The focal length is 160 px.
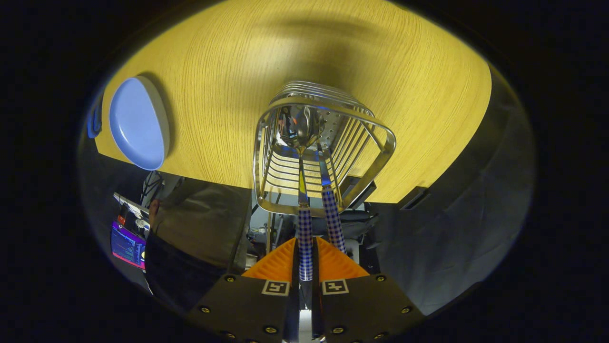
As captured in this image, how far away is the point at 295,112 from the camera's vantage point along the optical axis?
0.453ft

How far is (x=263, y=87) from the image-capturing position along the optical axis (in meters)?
0.138

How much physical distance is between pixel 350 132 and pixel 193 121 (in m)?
0.216

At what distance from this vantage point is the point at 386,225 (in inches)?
35.94

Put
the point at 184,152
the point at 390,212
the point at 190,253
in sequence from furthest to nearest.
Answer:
the point at 390,212 > the point at 190,253 > the point at 184,152

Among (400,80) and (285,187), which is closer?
(400,80)

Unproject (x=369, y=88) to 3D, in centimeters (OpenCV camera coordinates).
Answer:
(6.9, -11.4, 13.7)

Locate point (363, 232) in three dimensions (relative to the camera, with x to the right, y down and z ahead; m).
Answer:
(0.407, 0.462, 1.041)

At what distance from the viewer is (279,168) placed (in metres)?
0.247

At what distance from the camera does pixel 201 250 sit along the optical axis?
0.265 metres

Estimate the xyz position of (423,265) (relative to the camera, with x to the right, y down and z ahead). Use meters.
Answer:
(0.641, 0.559, 0.548)

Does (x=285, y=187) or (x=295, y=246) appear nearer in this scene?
(x=295, y=246)

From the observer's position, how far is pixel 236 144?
0.201m

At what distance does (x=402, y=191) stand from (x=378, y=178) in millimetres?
94

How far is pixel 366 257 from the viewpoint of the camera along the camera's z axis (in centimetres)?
103.6

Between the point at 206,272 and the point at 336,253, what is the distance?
327mm

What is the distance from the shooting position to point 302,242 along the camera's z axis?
0.117m

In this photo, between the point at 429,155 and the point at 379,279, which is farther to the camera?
the point at 429,155

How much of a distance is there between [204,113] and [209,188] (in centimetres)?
34.4

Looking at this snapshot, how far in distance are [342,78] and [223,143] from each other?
0.603 ft

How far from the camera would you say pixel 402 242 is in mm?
739

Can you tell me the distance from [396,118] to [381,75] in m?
0.069

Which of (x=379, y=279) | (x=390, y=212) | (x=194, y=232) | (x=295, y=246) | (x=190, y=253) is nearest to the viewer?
(x=379, y=279)
